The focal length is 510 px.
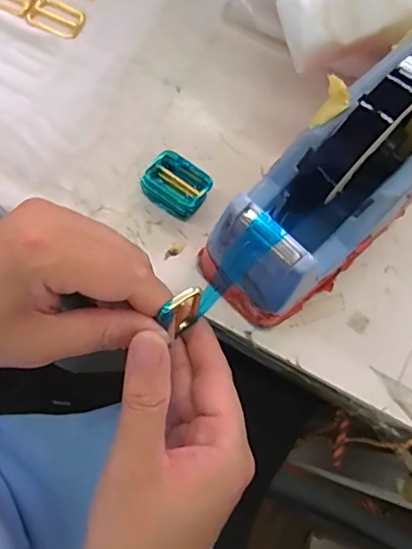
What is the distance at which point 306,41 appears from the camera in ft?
1.13

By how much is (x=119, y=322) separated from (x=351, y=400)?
0.18m

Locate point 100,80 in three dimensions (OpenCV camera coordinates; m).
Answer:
(-0.082, -0.147, 0.385)

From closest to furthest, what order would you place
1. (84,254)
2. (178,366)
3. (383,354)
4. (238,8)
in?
(84,254)
(178,366)
(383,354)
(238,8)

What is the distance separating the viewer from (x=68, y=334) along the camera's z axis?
250mm

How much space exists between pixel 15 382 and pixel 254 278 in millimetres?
240

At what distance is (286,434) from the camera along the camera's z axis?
1.658ft

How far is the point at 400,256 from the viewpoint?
378 mm

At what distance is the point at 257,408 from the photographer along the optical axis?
19.97 inches

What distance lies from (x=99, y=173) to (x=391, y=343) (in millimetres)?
238

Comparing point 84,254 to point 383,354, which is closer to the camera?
point 84,254

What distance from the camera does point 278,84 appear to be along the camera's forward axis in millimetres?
415

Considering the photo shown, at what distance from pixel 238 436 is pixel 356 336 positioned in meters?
0.14

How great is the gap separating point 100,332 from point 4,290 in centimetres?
5.3

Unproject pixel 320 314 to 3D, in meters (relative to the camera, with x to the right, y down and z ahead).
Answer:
(0.077, 0.028, 0.360)

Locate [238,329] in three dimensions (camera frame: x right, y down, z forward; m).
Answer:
(0.021, 0.038, 0.354)

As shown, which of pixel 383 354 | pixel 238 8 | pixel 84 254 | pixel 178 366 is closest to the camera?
pixel 84 254

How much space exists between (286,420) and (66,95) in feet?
1.17

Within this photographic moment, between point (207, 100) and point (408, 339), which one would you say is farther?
point (207, 100)

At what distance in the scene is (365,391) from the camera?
1.149ft

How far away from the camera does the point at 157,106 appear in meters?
0.40

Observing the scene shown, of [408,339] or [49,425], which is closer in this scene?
[408,339]

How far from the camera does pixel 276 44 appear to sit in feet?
1.35
